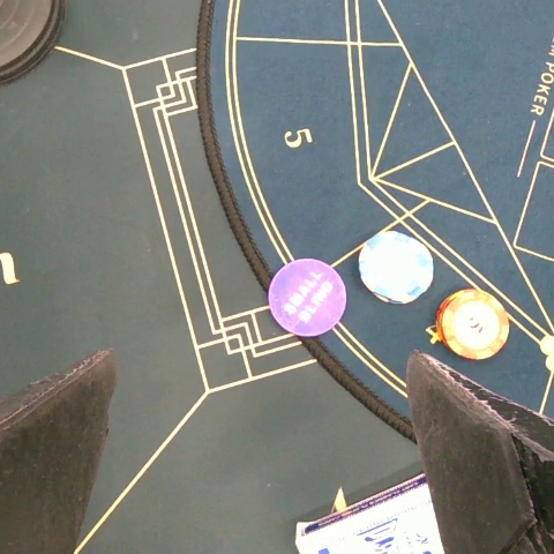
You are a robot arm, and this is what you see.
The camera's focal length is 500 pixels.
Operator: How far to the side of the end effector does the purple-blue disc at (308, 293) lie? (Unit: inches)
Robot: right: 0.8in
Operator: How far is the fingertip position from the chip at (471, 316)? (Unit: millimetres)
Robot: 185mm
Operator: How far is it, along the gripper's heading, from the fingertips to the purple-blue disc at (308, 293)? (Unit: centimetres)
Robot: 11.5cm
